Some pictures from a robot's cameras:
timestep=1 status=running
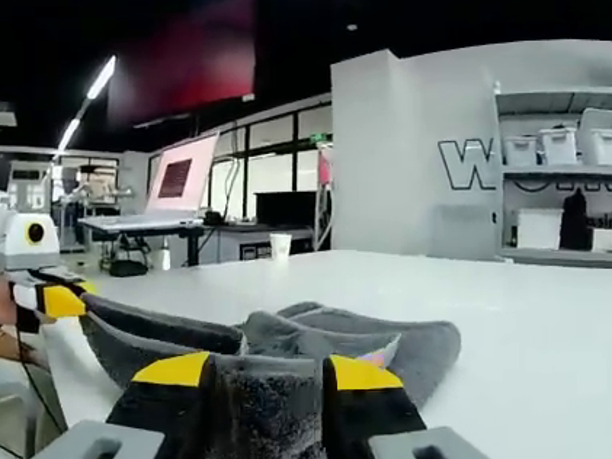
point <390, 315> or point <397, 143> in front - Point <390, 315>
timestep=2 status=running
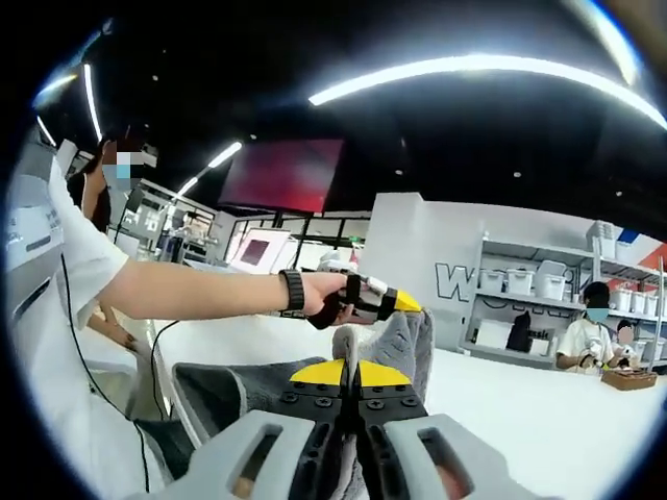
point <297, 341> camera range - 0.64m
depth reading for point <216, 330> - 0.48m
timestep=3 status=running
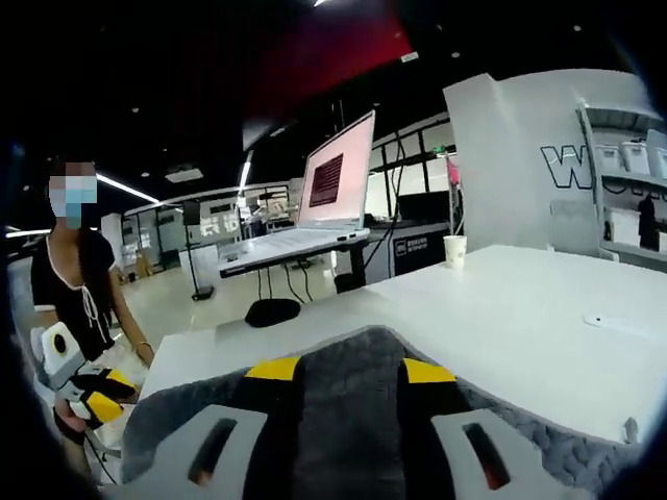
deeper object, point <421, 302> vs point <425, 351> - Point <421, 302>
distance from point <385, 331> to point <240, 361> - 0.23m
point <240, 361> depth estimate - 0.30m
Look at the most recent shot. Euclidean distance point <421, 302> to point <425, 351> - 0.12m
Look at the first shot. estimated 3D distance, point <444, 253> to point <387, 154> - 1.04m
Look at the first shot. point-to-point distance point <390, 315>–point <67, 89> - 4.73m
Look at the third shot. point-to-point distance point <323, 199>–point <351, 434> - 0.44m
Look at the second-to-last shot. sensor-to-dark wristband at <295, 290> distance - 0.30m
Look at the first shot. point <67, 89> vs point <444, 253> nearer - Point <444, 253>
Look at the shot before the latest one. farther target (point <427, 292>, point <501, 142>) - Point <427, 292>
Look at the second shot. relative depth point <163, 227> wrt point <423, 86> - 2.66m
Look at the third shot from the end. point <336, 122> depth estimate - 3.05m
